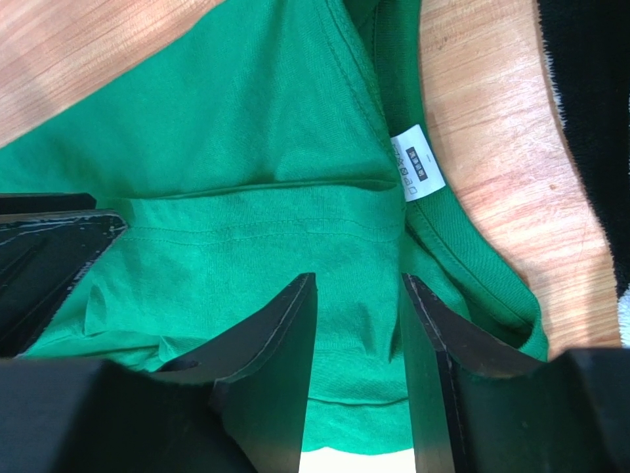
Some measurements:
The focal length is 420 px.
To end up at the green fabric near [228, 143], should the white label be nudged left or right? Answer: Left.
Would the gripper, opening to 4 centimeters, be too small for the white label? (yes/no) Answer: No.
